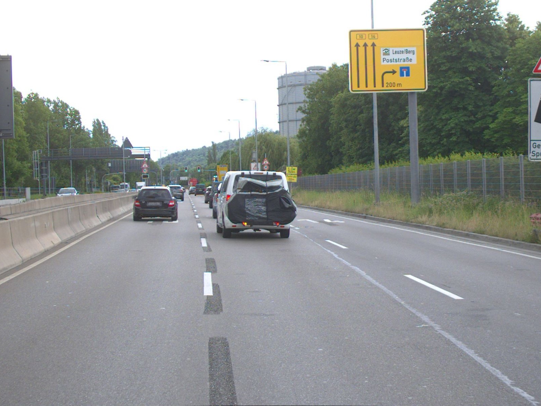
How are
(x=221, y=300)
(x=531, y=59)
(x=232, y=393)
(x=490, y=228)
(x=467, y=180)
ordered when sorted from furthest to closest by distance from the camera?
1. (x=531, y=59)
2. (x=467, y=180)
3. (x=490, y=228)
4. (x=221, y=300)
5. (x=232, y=393)

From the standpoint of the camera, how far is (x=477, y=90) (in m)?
72.4

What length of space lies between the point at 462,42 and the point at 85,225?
45.5 m

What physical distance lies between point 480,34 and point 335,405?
69421 millimetres

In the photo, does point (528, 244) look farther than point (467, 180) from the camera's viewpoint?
No

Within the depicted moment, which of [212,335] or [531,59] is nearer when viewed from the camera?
[212,335]

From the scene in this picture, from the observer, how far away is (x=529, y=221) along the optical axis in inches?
1214

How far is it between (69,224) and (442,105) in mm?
47652

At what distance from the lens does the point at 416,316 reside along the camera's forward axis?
1344 centimetres

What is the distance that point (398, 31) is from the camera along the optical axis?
46030mm

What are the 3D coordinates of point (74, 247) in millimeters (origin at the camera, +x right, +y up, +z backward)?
(-4511, -1010, -26669)

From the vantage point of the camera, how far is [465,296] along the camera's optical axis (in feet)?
51.1

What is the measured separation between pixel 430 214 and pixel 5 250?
23.8 m

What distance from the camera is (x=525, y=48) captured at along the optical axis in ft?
226

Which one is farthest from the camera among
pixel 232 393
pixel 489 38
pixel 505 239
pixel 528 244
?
pixel 489 38

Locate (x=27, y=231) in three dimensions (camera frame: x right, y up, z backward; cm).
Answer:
(-468, -54, -2238)

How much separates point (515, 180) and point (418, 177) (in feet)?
61.7

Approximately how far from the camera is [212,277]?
18.8m

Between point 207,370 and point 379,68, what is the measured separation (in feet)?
123

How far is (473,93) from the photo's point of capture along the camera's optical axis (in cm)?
7300

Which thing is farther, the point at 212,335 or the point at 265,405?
the point at 212,335

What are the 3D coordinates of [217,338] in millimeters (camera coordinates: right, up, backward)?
(-521, -1326, -11390)

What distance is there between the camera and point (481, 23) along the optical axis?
7356 centimetres
